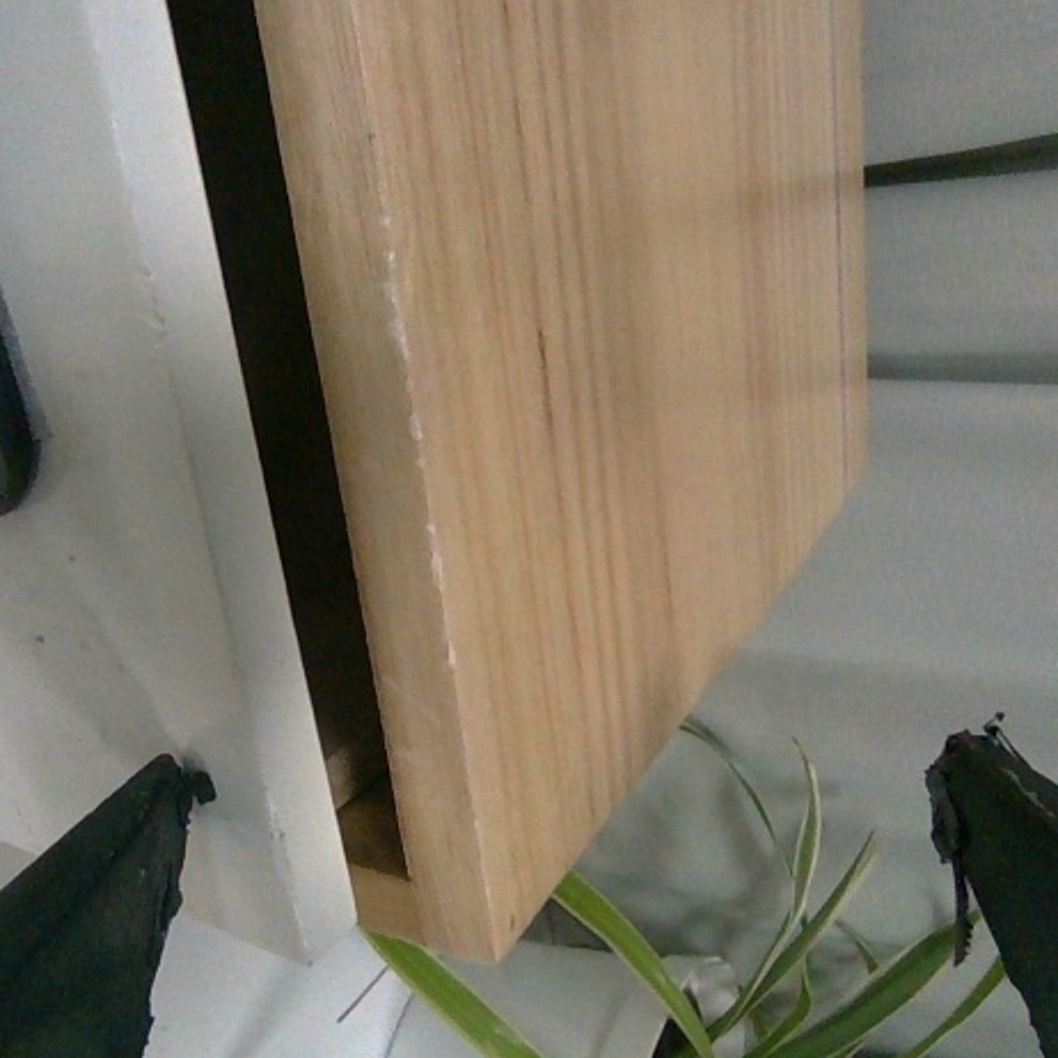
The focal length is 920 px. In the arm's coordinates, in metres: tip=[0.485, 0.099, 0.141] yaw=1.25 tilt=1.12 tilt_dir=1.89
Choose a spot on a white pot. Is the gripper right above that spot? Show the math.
White pot: at (575, 1001)
Spot straight below the gripper: (482, 760)
Offset right in the picture ≈ 0.302 m
Offset up in the picture ≈ -0.164 m
Picture right, in the arm's axes = (cos(yaw), sin(yaw)) = (cos(1.25), sin(1.25)) = (0.315, 0.949)
Picture up, in the arm's axes = (-sin(yaw), cos(yaw)) = (-0.949, 0.315)
Move = offset right · picture right + offset up · picture up = 0.302 · (0.315, 0.949) + (-0.164) · (-0.949, 0.315) = (0.251, 0.235) m
New position = tip + move = (0.485, 0.099) + (0.251, 0.235) = (0.736, 0.334) m
Distance to move = √(0.251² + 0.235²) = 0.344 m
Lined up (within 0.02 m)? 0.344 ≥ 0.02, so no
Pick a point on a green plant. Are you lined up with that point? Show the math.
Green plant: at (800, 1047)
Spot straight below the gripper: (482, 760)
Offset right in the picture ≈ 0.373 m
Offset up in the picture ≈ -0.192 m
Picture right, in the arm's axes = (cos(yaw), sin(yaw)) = (cos(1.25), sin(1.25)) = (0.315, 0.949)
Picture up, in the arm's axes = (-sin(yaw), cos(yaw)) = (-0.949, 0.315)
Move = offset right · picture right + offset up · picture up = 0.373 · (0.315, 0.949) + (-0.192) · (-0.949, 0.315) = (0.300, 0.293) m
New position = tip + move = (0.485, 0.099) + (0.300, 0.293) = (0.785, 0.392) m
Distance to move = √(0.300² + 0.293²) = 0.419 m
Lined up (within 0.02 m)? 0.419 ≥ 0.02, so no
